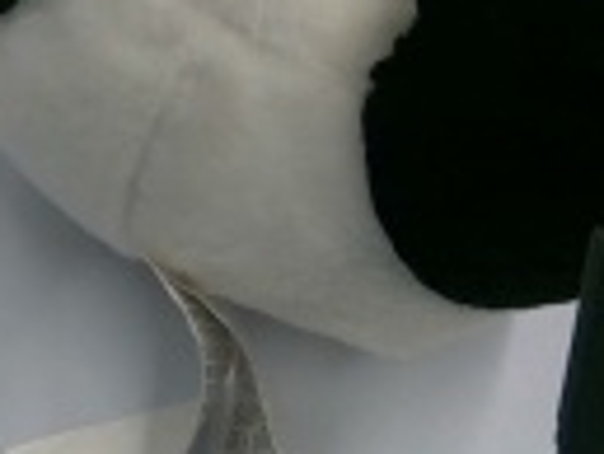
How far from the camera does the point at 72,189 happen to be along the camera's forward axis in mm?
181

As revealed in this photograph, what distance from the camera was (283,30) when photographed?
154mm

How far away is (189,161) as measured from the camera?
0.166 m

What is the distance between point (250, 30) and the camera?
6.10 inches

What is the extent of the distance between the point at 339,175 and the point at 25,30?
60 millimetres

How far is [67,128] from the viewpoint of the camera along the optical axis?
0.172 meters

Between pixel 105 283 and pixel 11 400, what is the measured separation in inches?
1.31

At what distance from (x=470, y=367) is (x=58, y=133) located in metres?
0.105

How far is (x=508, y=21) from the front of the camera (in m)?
0.131

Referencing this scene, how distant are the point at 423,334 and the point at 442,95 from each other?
62 mm

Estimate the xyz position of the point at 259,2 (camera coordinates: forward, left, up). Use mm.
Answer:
(153, 7, 33)

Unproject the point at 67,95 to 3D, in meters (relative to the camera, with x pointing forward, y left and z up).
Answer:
(0.169, 0.040, 0.022)

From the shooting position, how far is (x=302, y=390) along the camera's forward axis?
21.7 centimetres

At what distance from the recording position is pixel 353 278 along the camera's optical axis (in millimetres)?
174

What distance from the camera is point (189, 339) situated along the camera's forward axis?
217 millimetres

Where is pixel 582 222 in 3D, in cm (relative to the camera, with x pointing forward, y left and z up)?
(15.0, -3.7, 0.1)
